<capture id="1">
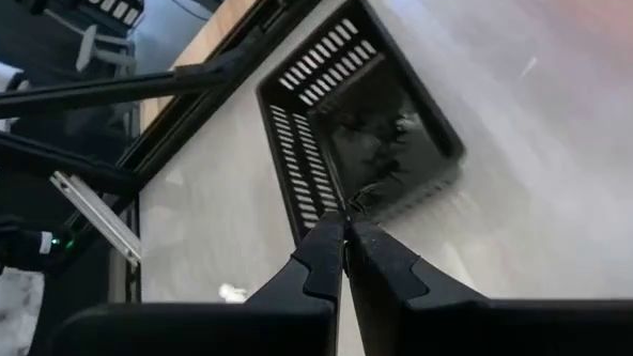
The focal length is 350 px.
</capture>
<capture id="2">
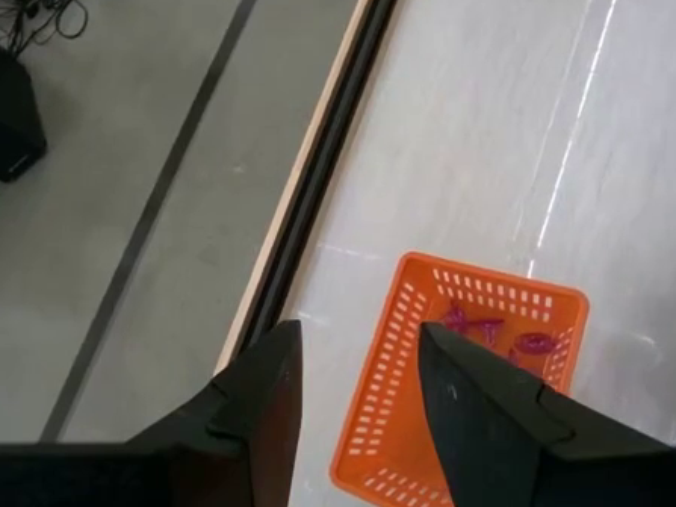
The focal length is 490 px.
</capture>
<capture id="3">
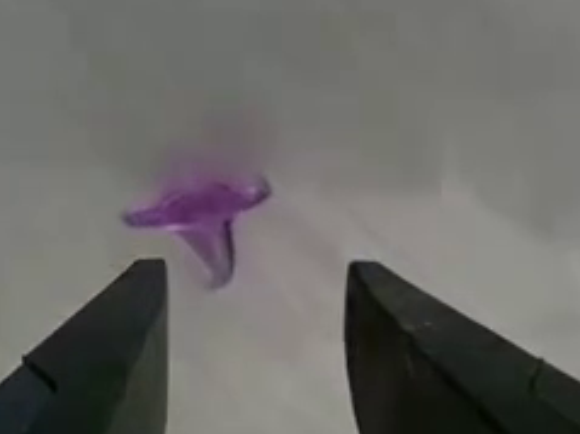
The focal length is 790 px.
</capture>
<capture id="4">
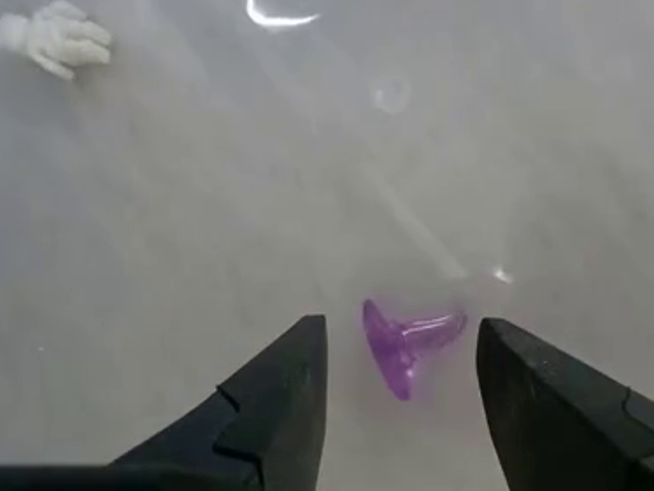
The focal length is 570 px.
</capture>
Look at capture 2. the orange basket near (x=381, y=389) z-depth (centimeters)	33
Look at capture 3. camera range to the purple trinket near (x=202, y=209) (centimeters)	13
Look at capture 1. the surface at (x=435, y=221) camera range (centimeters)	22
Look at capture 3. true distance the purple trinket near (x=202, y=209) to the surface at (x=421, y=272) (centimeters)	4
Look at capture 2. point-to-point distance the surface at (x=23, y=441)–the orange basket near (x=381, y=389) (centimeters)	176
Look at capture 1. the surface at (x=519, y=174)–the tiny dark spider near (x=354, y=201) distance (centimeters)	11
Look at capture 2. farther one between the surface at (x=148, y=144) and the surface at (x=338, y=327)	surface at (x=148, y=144)
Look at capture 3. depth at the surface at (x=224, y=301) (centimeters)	14
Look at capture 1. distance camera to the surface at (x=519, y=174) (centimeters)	20
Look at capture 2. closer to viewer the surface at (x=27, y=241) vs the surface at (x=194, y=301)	surface at (x=194, y=301)
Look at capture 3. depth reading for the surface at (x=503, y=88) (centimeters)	13
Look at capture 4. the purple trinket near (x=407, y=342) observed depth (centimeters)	14
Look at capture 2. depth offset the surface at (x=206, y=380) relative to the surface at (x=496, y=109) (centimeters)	100
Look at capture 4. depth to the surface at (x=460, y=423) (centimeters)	13
